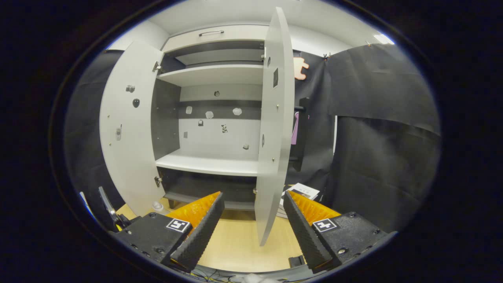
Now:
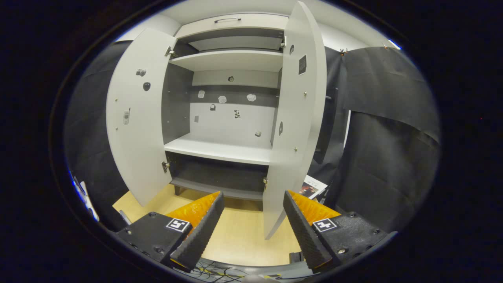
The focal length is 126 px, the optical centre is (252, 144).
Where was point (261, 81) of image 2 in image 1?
[246, 94]
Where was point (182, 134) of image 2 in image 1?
[172, 150]
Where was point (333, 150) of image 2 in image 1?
[323, 156]
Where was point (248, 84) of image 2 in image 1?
[233, 98]
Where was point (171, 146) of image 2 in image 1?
[162, 161]
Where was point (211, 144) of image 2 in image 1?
[201, 158]
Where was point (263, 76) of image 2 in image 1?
[247, 89]
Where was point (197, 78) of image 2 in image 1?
[185, 93]
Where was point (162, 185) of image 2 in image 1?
[156, 199]
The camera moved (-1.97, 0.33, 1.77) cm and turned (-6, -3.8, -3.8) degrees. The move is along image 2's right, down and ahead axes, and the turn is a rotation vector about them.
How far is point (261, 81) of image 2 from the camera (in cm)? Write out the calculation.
Match in image 1: (246, 94)
Lens distortion: too large to triangulate
Depth ≈ 59.8 cm
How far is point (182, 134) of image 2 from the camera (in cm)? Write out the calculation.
Match in image 1: (172, 150)
Lens distortion: too large to triangulate
Depth ≈ 62.6 cm
